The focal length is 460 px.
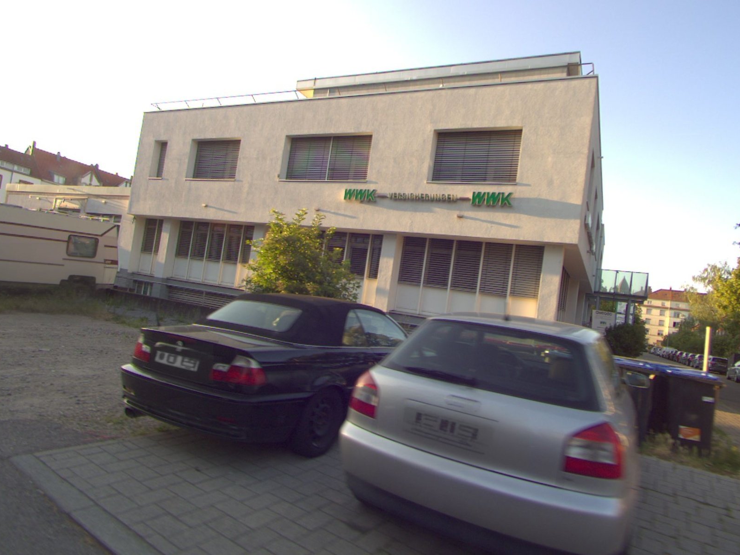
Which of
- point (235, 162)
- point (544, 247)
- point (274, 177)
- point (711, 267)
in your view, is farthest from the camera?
point (711, 267)

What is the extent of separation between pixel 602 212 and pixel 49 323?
24356mm

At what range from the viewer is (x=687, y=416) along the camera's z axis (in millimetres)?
5577

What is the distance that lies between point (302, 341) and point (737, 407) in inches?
594

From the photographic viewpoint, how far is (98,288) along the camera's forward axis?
15803 mm

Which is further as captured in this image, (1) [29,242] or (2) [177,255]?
(2) [177,255]

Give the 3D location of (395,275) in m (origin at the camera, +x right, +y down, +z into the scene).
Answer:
(0.93, -0.05, 16.05)

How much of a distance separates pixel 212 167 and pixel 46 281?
982cm

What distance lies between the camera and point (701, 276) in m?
63.1

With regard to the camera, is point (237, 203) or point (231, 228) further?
point (231, 228)

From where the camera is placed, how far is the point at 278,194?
18.1 metres

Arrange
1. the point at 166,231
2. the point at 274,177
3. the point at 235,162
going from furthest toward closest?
the point at 166,231 → the point at 235,162 → the point at 274,177

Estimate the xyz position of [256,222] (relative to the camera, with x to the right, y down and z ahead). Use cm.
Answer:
(-448, -211, 1852)

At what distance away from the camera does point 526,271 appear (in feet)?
46.3

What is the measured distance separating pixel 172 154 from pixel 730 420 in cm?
2224

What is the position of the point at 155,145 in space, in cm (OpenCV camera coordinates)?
(-996, -591, 2205)

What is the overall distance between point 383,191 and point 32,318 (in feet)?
34.0

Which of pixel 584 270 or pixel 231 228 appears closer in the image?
pixel 584 270

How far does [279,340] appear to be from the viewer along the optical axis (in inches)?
155

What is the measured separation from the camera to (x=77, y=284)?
501 inches

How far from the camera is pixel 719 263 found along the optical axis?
61.0m

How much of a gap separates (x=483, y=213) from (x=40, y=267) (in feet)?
42.5

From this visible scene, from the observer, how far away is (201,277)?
20.8m
